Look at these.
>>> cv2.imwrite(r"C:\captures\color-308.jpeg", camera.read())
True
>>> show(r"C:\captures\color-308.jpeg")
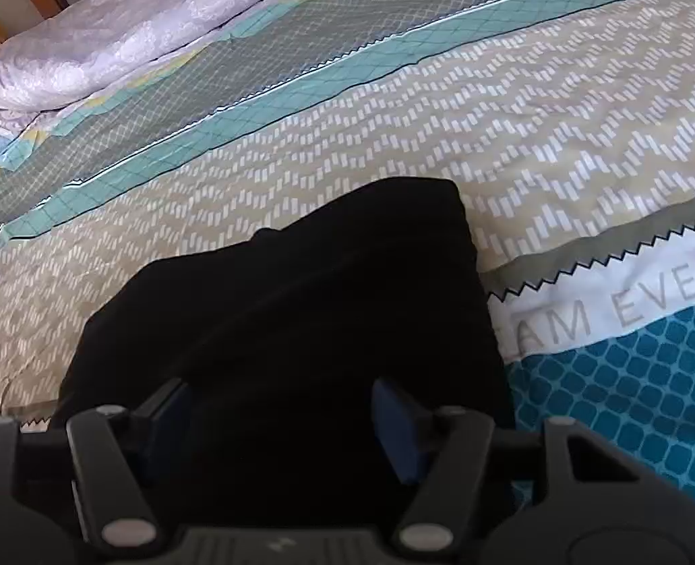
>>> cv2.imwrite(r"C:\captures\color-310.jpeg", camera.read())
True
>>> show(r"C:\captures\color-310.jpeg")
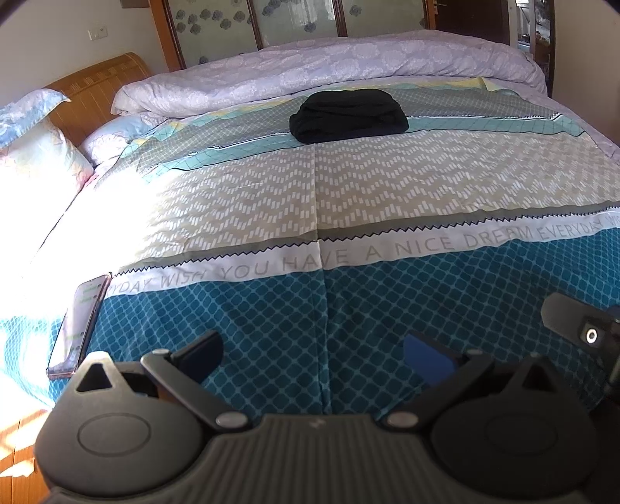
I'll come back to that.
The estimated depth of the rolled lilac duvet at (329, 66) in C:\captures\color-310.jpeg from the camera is 0.871 meters.
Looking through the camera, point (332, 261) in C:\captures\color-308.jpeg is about 0.224 meters away.
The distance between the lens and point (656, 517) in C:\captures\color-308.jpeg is 0.057 meters.
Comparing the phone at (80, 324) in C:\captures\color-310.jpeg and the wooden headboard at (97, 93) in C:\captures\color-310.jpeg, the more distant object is the wooden headboard.
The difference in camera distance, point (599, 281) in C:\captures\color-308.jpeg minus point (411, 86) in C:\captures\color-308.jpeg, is -0.193 meters.
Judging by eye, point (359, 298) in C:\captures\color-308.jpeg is 0.204 meters from the camera.
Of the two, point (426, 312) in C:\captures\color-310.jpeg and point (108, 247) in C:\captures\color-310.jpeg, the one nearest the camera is point (426, 312) in C:\captures\color-310.jpeg.
